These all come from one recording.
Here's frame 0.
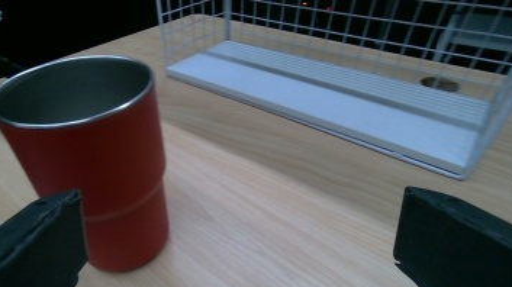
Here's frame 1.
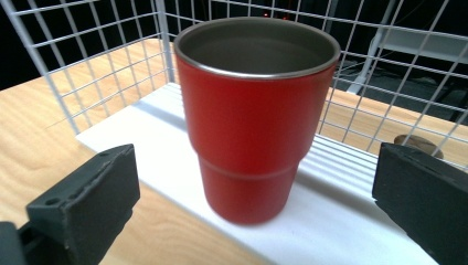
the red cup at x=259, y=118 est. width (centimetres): 7.6
